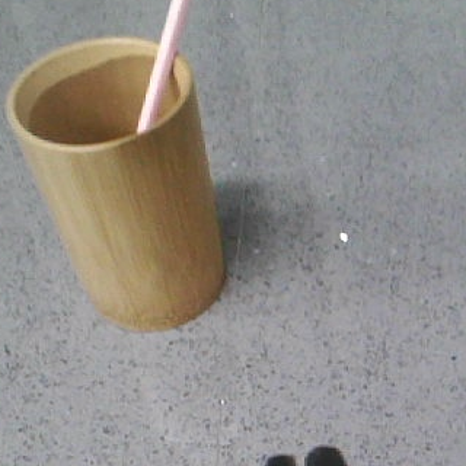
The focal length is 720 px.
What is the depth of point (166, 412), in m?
0.362
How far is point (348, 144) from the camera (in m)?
0.489
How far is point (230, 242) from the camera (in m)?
0.435
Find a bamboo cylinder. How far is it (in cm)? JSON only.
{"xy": [127, 195], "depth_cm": 31.1}
